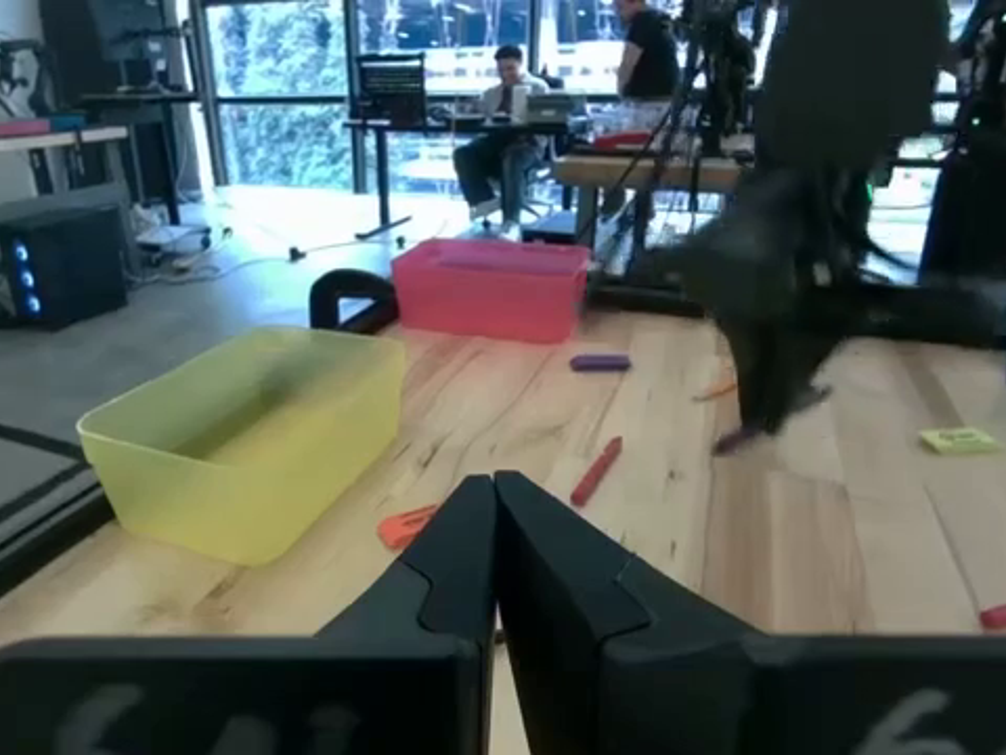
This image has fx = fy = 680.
Prompt: Now find how far the red crayon seen at (x=608, y=458) is from the yellow bin seen at (x=235, y=443). Measure in centimetres. Round it. Reply in plain English.
Response: Straight-line distance, the yellow bin seen at (x=235, y=443) to the red crayon seen at (x=608, y=458): 26 cm.

Prompt: Does a 30 cm opening suffice to grasp the yellow bin across its width? (yes/no)
Response: Yes

